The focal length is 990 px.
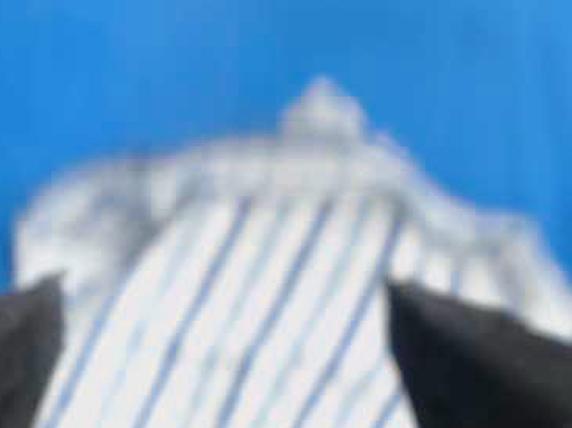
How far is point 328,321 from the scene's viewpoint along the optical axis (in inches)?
13.21

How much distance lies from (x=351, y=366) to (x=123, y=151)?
0.470ft

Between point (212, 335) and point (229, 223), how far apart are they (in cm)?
4.5

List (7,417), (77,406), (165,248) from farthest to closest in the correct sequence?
(165,248), (77,406), (7,417)

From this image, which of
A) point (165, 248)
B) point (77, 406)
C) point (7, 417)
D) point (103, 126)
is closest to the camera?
point (7, 417)

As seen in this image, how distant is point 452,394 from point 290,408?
195 mm

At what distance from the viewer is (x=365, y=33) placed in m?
0.464

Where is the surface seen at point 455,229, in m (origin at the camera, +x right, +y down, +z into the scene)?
(0.063, 0.006, 0.377)

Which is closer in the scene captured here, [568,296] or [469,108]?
[568,296]

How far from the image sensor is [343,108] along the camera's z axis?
0.396 metres

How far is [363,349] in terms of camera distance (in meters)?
0.335

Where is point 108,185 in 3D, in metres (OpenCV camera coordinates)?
(-0.069, -0.011, 0.384)

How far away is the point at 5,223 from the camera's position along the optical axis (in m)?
0.387

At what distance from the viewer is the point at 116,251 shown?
1.196ft

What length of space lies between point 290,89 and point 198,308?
137 millimetres

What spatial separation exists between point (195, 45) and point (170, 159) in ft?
0.280

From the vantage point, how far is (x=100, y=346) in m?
0.328

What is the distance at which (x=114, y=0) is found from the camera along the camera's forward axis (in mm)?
471

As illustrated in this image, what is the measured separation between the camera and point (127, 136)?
1.373 feet

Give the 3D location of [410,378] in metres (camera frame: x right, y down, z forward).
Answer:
(0.019, 0.025, 0.152)

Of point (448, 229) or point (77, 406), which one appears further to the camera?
point (448, 229)

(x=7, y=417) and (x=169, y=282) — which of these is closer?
(x=7, y=417)

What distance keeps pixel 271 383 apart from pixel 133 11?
0.219 m
